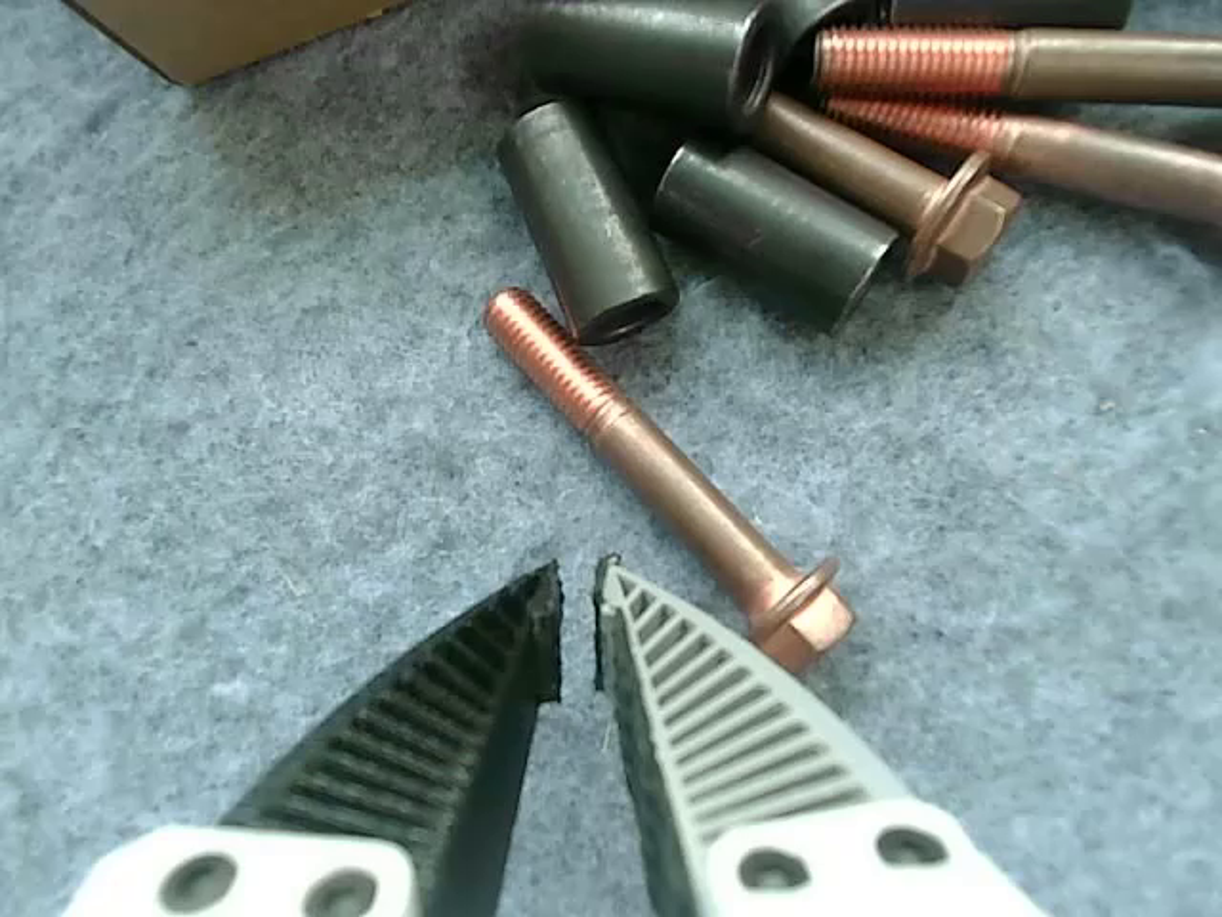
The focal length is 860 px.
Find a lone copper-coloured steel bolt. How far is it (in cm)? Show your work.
Location: (659, 457)
Edges: (531, 294), (832, 644)
Span in the image = √((832 - 531)² + (644 - 294)²) = 462 px
Real span ≈ 7.2 cm
Depth = focal length · real span / span in the image = 860 · 7.2 / 462 = 13.4 cm
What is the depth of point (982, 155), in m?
0.127
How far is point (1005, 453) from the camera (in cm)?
13.0
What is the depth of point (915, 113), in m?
0.131
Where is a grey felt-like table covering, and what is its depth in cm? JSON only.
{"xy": [231, 423], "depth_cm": 15.2}
